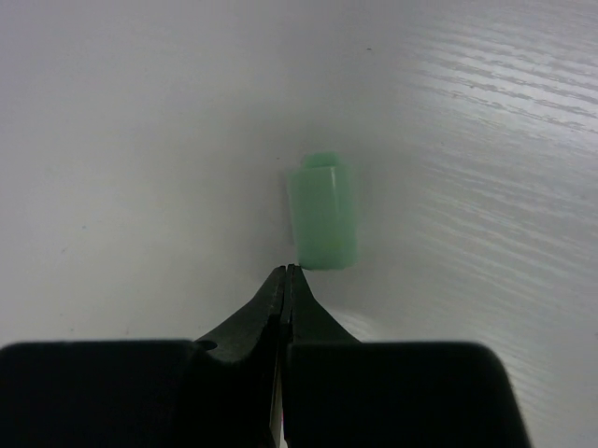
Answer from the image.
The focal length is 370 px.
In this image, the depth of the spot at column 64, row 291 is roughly twenty centimetres.
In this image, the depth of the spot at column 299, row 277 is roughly thirteen centimetres.
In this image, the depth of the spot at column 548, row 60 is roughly twelve centimetres.
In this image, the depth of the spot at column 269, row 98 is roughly fifteen centimetres.
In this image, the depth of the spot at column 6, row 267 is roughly twenty-one centimetres.
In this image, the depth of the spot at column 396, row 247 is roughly fifteen centimetres.
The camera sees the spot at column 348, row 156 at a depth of fifteen centimetres.
